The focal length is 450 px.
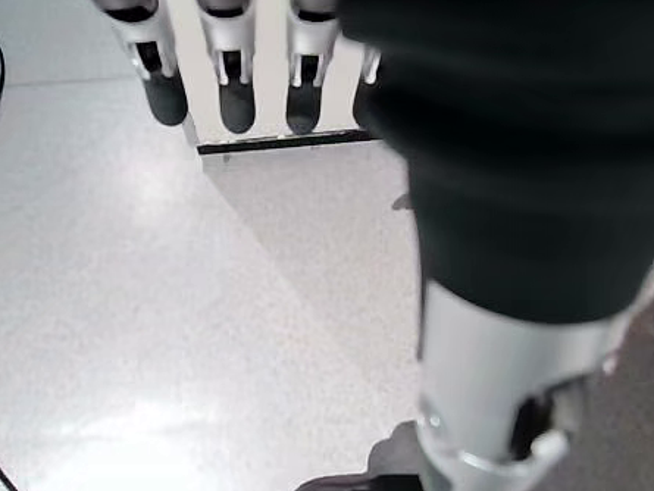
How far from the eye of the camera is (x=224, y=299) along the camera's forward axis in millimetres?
525

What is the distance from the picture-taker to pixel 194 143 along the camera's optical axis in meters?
0.57

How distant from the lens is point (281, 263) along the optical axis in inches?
21.62

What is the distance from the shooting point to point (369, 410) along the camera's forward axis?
48.0 cm

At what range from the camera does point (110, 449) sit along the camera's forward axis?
447 millimetres

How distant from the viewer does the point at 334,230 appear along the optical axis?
573 mm

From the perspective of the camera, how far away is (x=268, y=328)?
1.684 feet

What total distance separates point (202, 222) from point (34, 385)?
271mm

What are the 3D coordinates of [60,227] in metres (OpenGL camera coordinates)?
(-0.342, 0.024, -0.549)

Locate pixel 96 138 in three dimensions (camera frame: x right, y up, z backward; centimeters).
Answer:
(-32.1, 14.8, -60.7)

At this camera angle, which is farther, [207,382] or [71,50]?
[71,50]

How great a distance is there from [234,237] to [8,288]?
0.933 feet

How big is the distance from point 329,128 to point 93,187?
1.049 ft

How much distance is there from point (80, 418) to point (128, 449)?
0.07m

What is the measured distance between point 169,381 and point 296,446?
15.7 centimetres

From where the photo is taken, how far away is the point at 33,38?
2.208ft

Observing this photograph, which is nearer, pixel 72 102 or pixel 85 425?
pixel 85 425

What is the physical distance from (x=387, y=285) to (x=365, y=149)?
19.0cm

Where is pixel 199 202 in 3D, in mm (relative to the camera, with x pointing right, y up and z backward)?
(-167, 57, -577)

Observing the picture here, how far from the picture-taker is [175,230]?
558 mm
